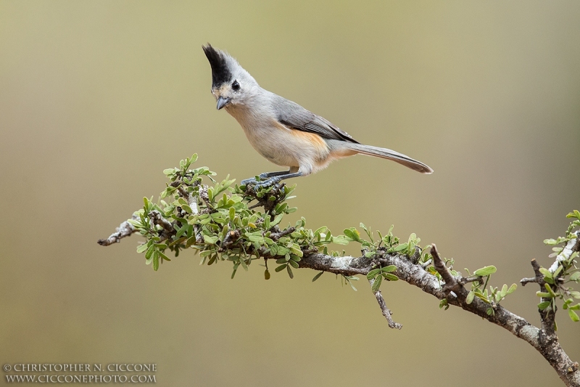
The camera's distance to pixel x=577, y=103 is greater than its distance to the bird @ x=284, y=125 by 0.136 meters.
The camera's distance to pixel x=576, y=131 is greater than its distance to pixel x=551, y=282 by 0.265 meters.
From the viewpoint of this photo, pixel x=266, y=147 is 0.434 meters away.
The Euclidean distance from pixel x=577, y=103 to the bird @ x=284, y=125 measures 0.264 meters.
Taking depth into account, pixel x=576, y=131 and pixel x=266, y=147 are 0.273 meters apart.
